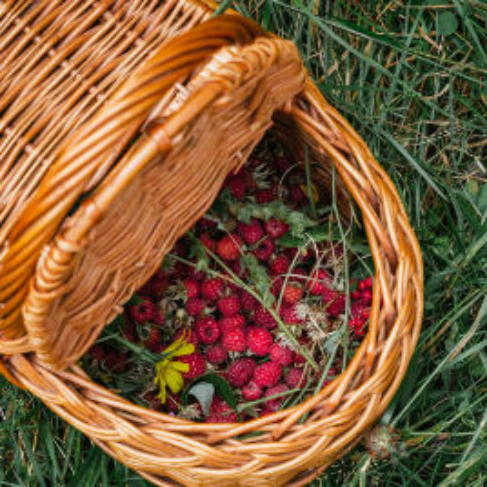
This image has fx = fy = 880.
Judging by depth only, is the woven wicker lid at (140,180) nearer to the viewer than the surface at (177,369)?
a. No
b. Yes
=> b. Yes
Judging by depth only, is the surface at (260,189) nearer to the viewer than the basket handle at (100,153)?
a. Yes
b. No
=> b. No
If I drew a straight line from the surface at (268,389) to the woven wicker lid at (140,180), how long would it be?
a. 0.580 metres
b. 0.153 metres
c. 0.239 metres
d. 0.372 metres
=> c. 0.239 metres
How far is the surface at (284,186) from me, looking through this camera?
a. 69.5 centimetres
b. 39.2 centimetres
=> a. 69.5 centimetres
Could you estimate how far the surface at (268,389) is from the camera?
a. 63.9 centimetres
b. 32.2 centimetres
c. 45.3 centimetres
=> a. 63.9 centimetres
